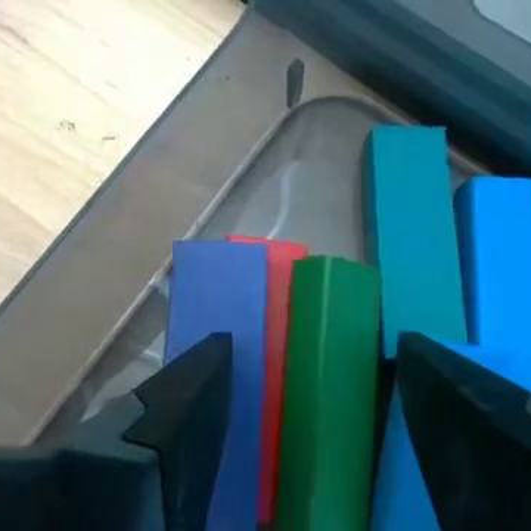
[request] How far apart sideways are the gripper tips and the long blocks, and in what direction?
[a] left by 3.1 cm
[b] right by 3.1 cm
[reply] b
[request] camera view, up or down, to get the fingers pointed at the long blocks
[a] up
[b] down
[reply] a
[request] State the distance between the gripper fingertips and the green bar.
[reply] 1.0 cm.
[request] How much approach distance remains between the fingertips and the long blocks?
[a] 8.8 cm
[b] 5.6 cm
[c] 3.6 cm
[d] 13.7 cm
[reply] c
